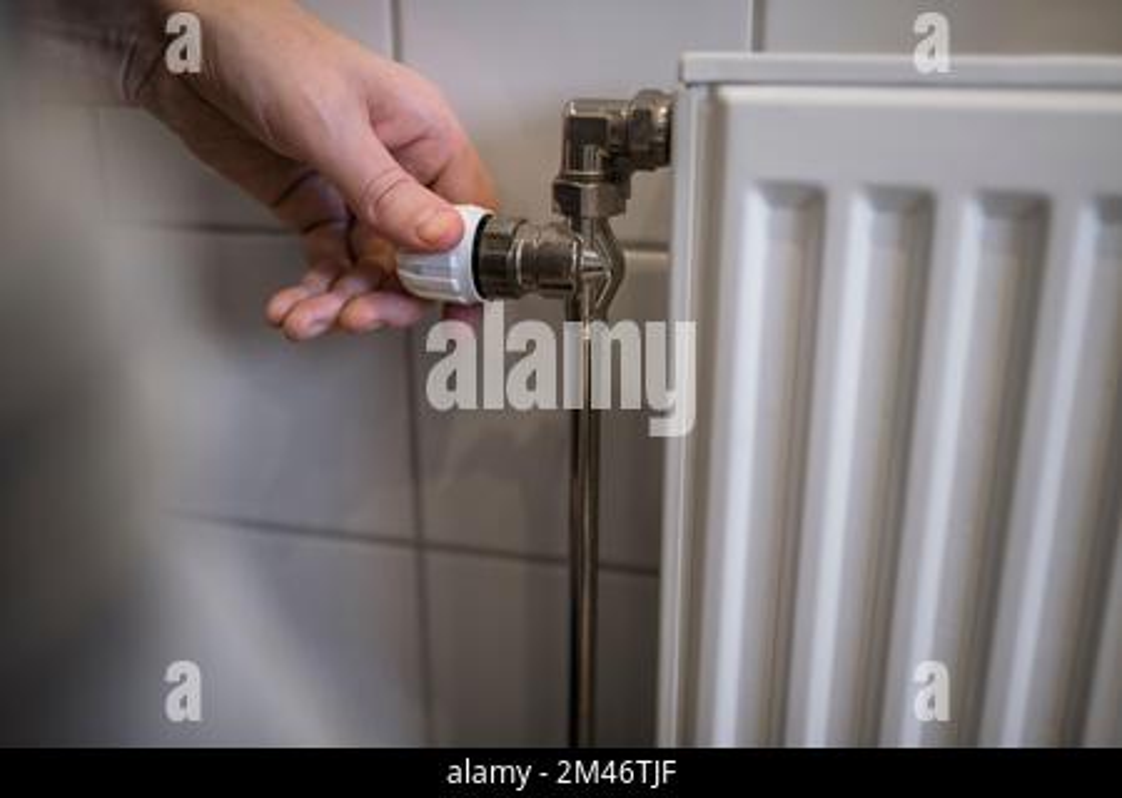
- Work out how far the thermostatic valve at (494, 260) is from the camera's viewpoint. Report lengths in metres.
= 0.639
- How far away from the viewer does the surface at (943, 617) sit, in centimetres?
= 64.0
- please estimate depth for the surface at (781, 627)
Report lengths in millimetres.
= 656
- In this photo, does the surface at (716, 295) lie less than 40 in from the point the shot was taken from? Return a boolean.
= True
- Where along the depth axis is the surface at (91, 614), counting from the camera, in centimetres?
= 90.0
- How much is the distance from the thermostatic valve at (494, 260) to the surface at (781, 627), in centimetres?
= 20.4
